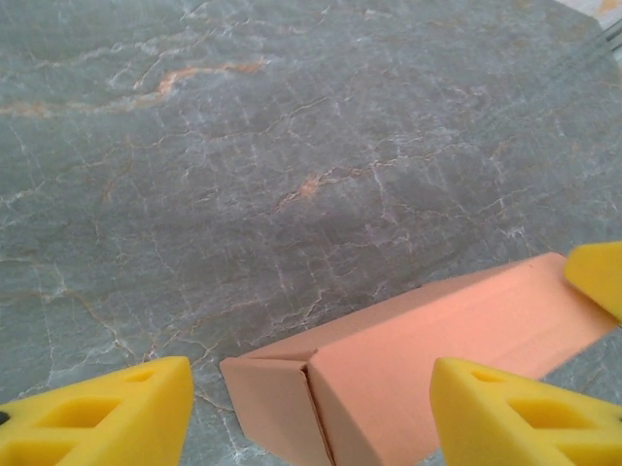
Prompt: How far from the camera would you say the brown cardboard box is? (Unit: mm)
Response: 110

